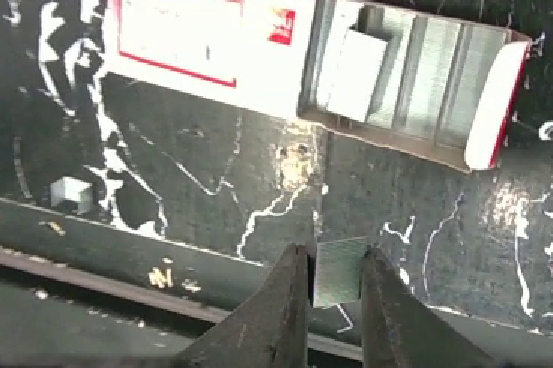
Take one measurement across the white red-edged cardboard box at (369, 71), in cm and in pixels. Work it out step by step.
True span ≈ 12.4 cm
Edges: (109, 8), (512, 106)
Span in pixels = √((512 − 109)² + (106 − 8)²) = 415 px
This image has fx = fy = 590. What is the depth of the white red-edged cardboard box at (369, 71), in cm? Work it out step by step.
Depth = focal length × true span ÷ span in pixels = 590 × 12.4 ÷ 415 = 17.6 cm
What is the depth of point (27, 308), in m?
0.264
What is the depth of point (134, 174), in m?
0.218
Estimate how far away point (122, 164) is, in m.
0.217
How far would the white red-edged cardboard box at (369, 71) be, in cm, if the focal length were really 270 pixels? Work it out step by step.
Depth = focal length × true span ÷ span in pixels = 270 × 12.4 ÷ 415 = 8.1 cm
